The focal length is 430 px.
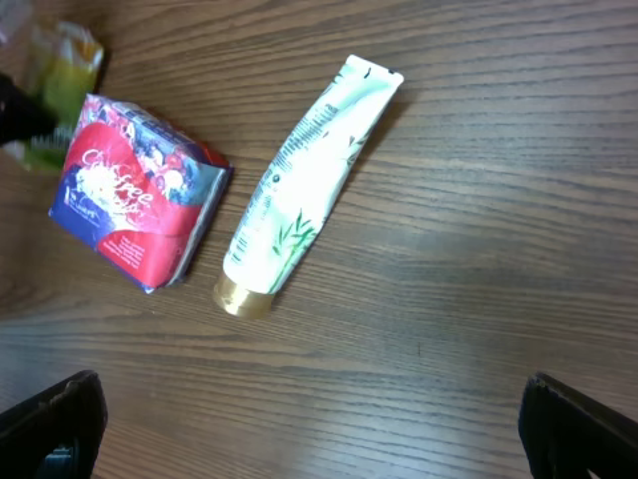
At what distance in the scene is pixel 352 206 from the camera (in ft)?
1.111

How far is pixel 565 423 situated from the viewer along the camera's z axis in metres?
0.079

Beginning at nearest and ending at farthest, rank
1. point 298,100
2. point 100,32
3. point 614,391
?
1. point 614,391
2. point 298,100
3. point 100,32

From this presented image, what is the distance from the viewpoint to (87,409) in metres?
0.088

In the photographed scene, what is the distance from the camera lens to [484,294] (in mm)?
311

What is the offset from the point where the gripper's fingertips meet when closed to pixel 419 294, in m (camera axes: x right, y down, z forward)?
(0.078, 0.007, 0.231)

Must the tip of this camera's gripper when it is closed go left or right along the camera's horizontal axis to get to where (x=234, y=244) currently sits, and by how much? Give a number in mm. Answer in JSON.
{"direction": "left", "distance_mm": 61}

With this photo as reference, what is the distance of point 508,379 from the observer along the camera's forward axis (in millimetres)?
310

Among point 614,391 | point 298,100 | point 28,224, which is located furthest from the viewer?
point 28,224

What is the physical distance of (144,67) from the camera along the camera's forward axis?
39.4cm

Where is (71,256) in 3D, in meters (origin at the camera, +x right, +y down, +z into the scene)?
(-0.260, 0.017, 0.445)

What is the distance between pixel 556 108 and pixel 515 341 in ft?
0.528

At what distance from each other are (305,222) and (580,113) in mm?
199

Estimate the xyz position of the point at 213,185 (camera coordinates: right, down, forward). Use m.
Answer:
(-0.085, -0.043, 0.345)

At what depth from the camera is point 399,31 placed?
0.315 metres

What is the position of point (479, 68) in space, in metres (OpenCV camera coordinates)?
(0.111, -0.119, 0.300)

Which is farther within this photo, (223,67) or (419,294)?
(223,67)

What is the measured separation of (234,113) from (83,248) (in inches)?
8.63

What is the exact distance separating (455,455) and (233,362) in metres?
0.198

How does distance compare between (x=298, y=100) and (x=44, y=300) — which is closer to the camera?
(x=298, y=100)

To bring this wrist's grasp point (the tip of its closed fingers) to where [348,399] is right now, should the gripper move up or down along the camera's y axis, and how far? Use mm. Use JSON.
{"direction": "down", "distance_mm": 96}

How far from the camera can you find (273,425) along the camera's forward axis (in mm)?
379

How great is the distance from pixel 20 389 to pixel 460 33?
1.903 feet

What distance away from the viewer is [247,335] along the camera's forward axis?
380mm

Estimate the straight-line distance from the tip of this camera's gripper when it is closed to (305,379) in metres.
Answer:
0.283

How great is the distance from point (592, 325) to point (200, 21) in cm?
38.6

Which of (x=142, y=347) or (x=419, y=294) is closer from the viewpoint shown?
(x=419, y=294)
